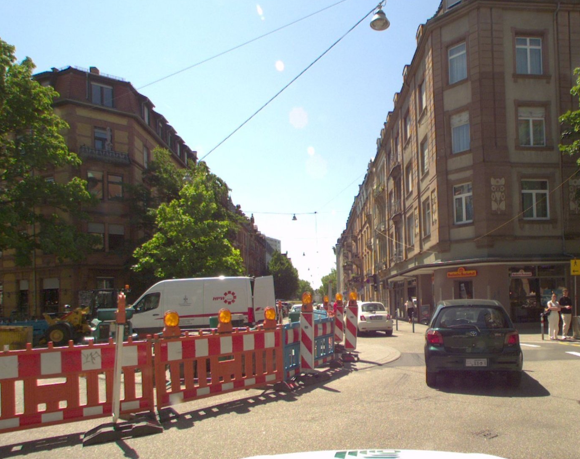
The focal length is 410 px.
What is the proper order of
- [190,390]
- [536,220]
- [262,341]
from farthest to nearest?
[536,220], [262,341], [190,390]

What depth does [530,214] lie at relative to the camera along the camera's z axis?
18.6 metres

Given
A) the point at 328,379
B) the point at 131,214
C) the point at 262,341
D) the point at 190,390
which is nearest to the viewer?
the point at 190,390

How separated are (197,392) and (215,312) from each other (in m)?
10.7

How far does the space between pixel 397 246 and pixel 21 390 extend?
30147 mm

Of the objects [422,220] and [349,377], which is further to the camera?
[422,220]

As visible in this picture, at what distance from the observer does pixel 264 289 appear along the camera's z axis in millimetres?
16582

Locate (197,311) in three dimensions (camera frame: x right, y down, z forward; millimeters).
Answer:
(-3509, 3216, 16631)

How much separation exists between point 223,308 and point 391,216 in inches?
996

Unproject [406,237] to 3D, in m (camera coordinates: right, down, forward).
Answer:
(9.24, 0.54, 31.43)

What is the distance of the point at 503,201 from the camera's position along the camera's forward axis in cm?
1836

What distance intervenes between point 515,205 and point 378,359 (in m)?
13.2

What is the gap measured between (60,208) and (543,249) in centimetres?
3212

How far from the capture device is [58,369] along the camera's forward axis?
5482mm

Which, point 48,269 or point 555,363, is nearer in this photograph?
point 555,363

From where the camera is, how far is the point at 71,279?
32.0m

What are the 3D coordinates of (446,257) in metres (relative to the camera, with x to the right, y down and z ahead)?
(8.04, 1.34, 19.95)

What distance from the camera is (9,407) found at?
694 cm

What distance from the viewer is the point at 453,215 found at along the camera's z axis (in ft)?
65.2

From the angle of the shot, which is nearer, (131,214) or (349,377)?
(349,377)

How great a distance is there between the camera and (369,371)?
8.03 metres

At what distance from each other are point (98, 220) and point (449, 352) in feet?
89.5

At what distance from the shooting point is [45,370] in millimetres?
5425
